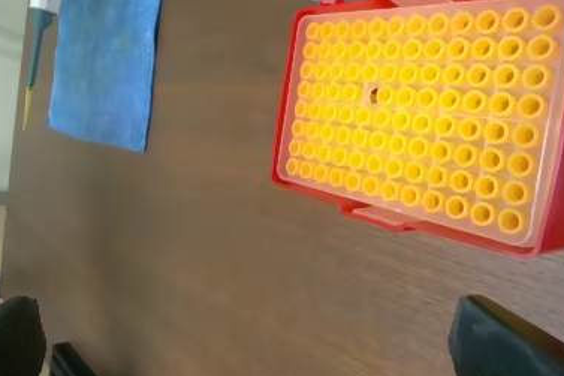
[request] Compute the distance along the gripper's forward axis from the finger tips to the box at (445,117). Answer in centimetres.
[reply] Approx. 8.7 centimetres
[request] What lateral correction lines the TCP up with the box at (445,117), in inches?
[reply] Right: 2.7 inches
